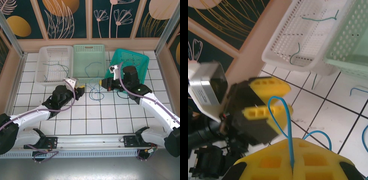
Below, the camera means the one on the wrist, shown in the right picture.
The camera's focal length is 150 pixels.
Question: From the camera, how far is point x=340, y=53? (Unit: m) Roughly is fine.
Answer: roughly 0.35 m

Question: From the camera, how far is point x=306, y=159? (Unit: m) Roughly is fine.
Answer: roughly 0.07 m

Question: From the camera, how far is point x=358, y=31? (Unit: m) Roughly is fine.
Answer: roughly 0.36 m

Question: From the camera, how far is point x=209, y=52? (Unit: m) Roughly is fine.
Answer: roughly 0.66 m

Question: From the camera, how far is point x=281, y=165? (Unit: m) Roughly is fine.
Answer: roughly 0.06 m

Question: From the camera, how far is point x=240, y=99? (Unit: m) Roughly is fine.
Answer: roughly 0.23 m

